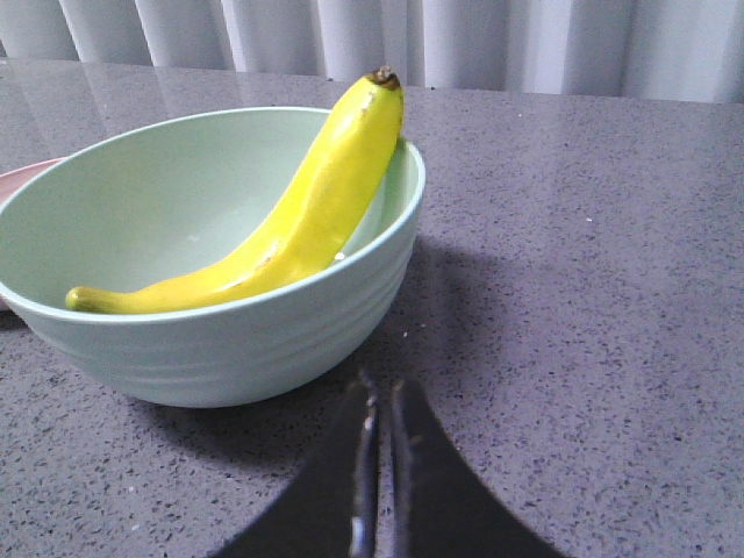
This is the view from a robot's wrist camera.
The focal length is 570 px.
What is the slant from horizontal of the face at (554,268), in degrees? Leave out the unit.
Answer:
0
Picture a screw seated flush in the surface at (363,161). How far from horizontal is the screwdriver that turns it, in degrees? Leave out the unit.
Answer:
10
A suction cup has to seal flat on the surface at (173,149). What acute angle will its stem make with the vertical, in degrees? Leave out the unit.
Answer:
72
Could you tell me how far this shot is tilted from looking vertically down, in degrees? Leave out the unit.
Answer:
54
